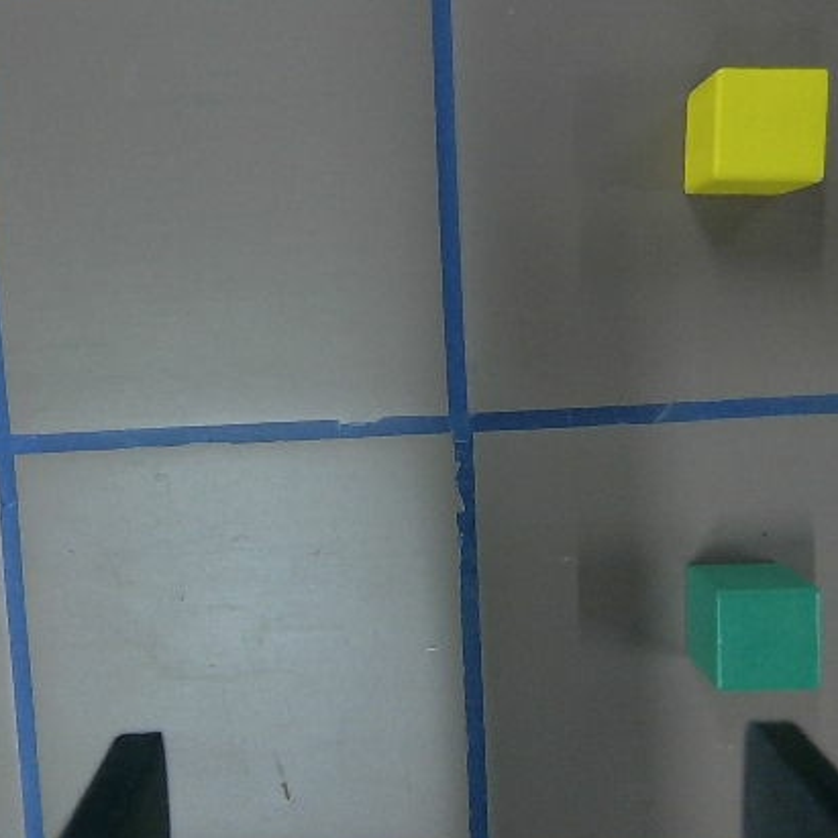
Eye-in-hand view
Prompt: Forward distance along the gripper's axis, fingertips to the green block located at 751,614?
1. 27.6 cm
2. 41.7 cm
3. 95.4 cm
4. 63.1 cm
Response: 1

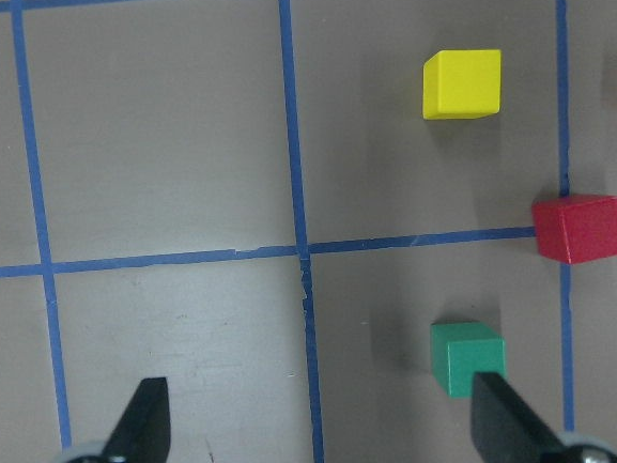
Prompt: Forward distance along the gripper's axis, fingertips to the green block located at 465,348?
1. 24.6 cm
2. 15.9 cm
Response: 1

